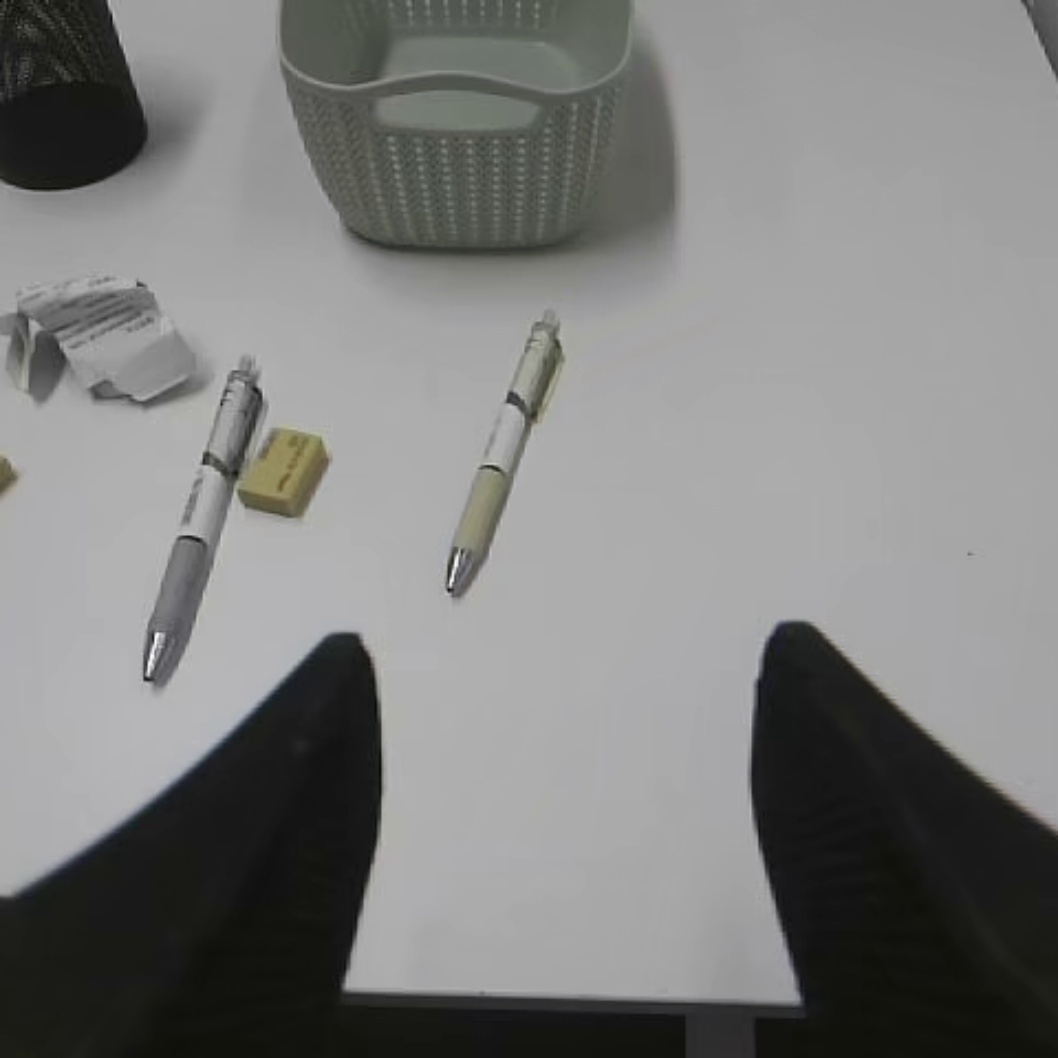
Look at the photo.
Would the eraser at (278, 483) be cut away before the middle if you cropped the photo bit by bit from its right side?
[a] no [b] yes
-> a
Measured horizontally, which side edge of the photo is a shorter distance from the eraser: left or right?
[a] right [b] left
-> b
